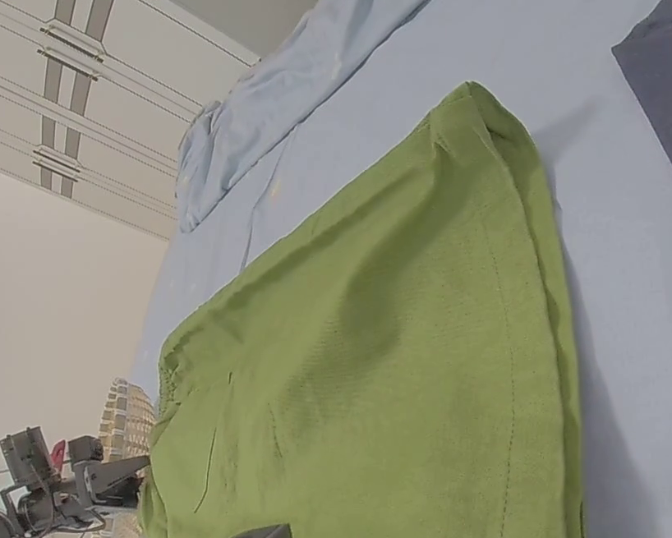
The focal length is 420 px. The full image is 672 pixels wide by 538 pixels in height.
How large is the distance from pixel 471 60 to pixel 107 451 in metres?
0.609

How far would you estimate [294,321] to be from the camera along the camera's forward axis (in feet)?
0.925

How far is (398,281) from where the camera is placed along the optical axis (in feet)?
0.707

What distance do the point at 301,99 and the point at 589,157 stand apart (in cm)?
50.0

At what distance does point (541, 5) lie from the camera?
24.8 cm

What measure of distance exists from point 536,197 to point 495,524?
136 mm

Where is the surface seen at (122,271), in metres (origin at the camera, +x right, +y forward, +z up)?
(-1.253, 2.514, 0.008)

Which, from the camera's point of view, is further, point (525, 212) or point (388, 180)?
point (388, 180)

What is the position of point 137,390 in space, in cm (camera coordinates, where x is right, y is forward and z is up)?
(-30.4, 62.7, -17.0)

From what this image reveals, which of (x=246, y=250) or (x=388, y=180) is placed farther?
(x=246, y=250)

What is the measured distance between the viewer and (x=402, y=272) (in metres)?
0.215

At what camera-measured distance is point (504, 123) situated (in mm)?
185

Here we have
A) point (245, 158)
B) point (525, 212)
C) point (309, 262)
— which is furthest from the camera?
point (245, 158)

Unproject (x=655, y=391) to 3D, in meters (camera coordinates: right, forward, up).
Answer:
(0.100, 0.105, -0.038)

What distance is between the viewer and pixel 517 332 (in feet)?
0.501

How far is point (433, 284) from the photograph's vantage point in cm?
20.2

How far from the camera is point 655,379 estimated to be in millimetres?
106

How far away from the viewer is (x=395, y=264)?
21.6cm

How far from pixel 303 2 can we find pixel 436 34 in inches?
49.07

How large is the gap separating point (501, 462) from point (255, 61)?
1.351m

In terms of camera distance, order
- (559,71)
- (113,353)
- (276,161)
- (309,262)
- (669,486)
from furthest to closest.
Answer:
(113,353) > (276,161) > (309,262) > (559,71) > (669,486)

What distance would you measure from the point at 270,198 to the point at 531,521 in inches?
19.82

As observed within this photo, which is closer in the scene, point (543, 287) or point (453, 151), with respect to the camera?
point (543, 287)
